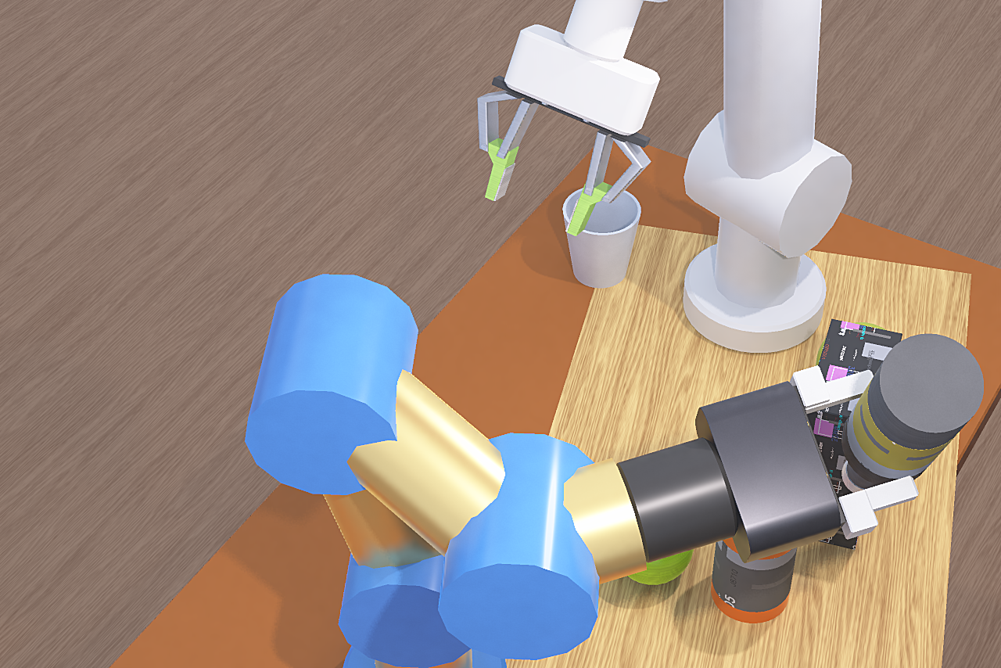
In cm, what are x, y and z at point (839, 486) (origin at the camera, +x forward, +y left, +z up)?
(139.1, -27.8, -12.5)

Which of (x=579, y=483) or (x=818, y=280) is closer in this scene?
(x=579, y=483)

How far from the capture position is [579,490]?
3.458 ft

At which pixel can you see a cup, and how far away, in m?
[604,250], 1.635 m

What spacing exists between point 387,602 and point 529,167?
2.20 metres

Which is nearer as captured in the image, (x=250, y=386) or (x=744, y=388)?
(x=744, y=388)

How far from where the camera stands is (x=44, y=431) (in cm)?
281.8

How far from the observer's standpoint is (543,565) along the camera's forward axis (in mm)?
1009

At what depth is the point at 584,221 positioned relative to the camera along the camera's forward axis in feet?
4.24

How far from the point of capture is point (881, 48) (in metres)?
3.58

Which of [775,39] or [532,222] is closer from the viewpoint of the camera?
[775,39]

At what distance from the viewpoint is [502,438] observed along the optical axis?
108.3 centimetres

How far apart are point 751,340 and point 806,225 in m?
0.13

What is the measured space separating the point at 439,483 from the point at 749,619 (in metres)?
0.43

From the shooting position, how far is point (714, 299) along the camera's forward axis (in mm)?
1614

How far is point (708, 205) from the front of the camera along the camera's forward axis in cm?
155.0

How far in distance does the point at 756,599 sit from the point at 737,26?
46.5 cm

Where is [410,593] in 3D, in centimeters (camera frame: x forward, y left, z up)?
(116.1, 6.1, -17.7)
